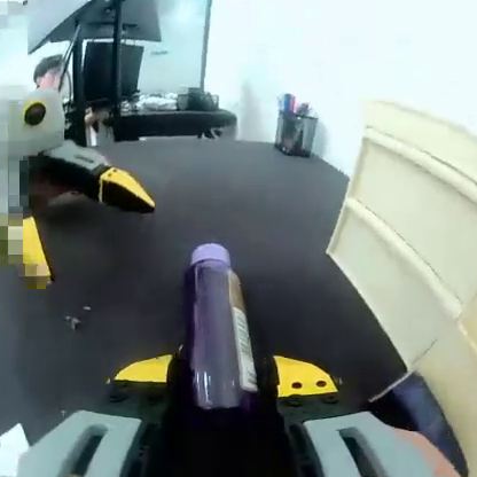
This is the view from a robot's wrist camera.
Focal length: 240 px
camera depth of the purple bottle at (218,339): 0.099 m
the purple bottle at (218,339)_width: 0.027 m
